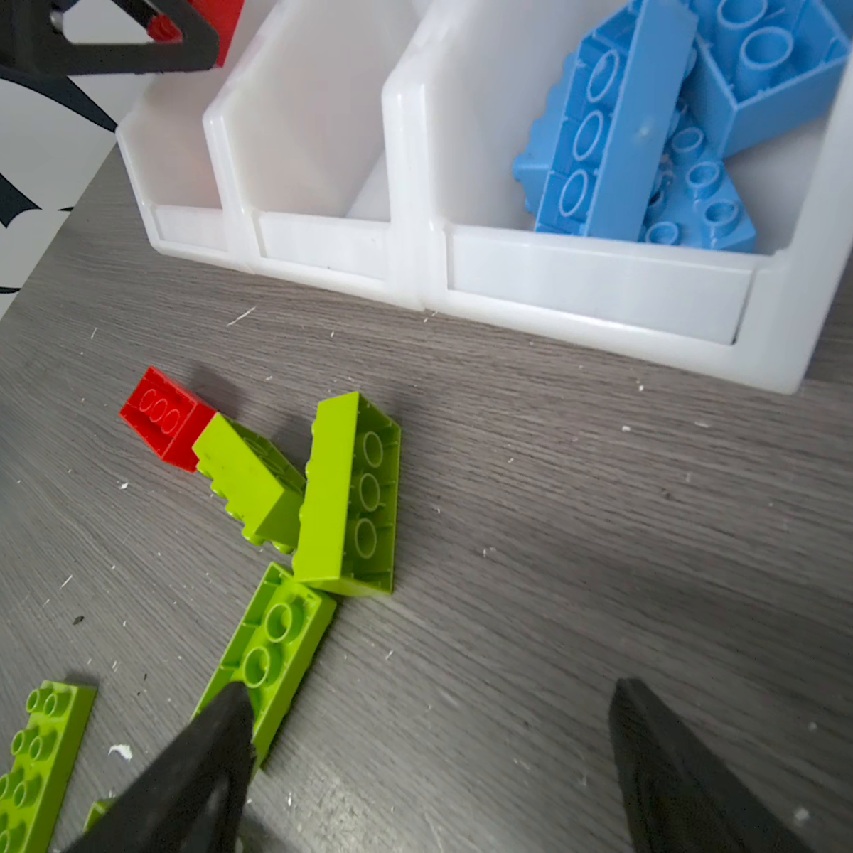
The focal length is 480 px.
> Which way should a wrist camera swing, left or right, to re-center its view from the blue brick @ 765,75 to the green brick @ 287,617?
left
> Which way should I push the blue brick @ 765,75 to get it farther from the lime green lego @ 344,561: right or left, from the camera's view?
right
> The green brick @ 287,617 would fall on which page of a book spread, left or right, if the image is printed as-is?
left
